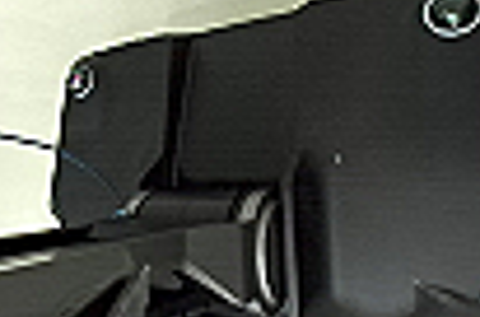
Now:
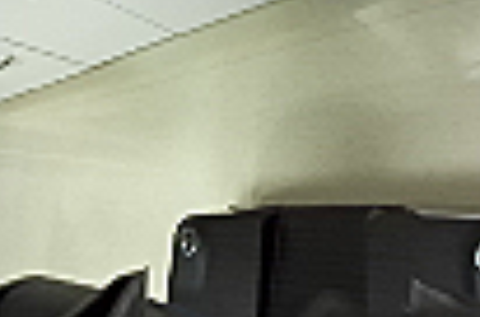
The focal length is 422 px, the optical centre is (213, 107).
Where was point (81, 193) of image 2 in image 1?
out of view
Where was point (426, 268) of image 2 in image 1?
[364, 41]
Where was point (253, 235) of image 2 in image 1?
[160, 61]
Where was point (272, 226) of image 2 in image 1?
[184, 53]
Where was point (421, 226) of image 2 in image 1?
[355, 1]
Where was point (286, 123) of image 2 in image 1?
out of view
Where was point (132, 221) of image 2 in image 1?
[25, 111]
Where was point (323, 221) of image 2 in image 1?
[243, 36]
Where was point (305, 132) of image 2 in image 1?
out of view
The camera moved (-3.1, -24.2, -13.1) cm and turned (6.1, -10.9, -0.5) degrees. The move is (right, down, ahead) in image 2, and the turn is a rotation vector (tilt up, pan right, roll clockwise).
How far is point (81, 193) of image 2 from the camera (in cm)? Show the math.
Match in image 1: out of view, so can't triangulate
Estimated depth ~ 164.8 cm
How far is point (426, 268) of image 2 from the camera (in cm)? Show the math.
Match in image 1: (364, 41)
Lens distortion: small
Corrected for the turn = (364, 41) rotated by (-6.1, 10.9, 0.5) degrees = (461, 84)
Disparity in y = 84 - 268 = -184 px
Pixels from centre = 84 - 107 = -23 px
Depth = (focal length * move down - pixels from centre * move ahead) / disparity = (422 * (-24.2) - (-23) * (-13.1)) / (-184) = (-10212.4 - 301.3) / (-184) = -10513.7 / (-184) = 57.1 cm
